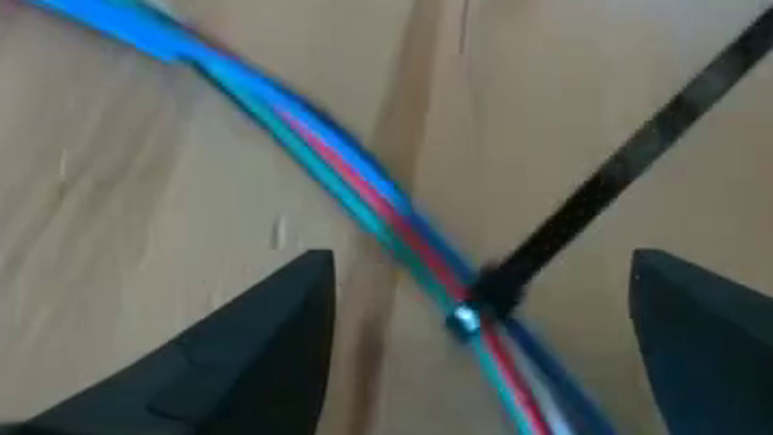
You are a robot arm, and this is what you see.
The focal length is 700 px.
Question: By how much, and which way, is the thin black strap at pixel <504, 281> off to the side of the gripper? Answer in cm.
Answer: From here, 0.5 centimeters to the right.

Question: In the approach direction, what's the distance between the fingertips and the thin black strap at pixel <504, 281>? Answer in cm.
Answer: Something like 1.0 centimeters.

